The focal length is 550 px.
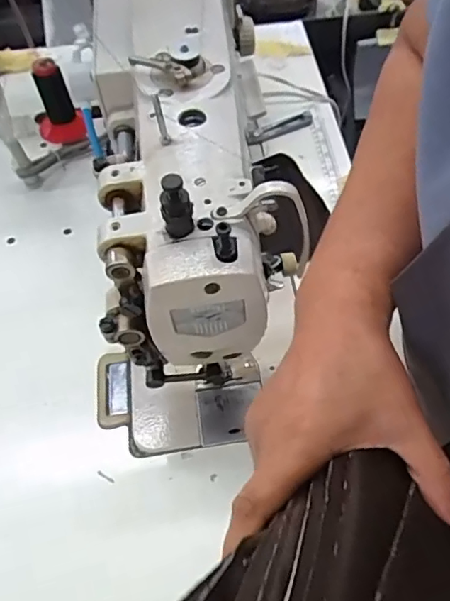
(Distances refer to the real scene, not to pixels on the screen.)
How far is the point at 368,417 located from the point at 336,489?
4.7cm

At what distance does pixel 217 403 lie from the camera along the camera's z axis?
1.736ft

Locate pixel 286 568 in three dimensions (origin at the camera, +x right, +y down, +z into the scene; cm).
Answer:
(2.2, 9.5, 19.3)

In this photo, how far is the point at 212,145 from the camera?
0.40 metres

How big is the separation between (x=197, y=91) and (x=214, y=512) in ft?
1.15

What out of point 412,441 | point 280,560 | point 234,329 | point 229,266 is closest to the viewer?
point 280,560

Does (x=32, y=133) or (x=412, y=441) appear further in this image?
(x=32, y=133)

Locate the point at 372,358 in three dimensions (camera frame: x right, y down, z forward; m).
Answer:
(0.076, 0.030, 0.279)

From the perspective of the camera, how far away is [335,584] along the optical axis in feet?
0.61

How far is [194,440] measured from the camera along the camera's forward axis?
51.0 cm

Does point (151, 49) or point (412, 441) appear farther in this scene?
point (151, 49)

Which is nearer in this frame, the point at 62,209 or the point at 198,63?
the point at 198,63

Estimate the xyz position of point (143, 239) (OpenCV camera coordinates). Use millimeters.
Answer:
(-53, -40, 370)

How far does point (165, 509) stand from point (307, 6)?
82.0 centimetres

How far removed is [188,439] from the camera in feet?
1.68

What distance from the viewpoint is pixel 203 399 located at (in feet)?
1.74

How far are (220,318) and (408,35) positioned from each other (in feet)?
0.73

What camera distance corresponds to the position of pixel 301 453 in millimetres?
261

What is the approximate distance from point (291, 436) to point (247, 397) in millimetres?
269

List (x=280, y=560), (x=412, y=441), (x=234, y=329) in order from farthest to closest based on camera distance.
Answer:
(x=234, y=329)
(x=412, y=441)
(x=280, y=560)

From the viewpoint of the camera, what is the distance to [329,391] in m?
0.27

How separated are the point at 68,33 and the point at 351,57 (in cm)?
54.6

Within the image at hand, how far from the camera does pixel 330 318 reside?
0.983ft
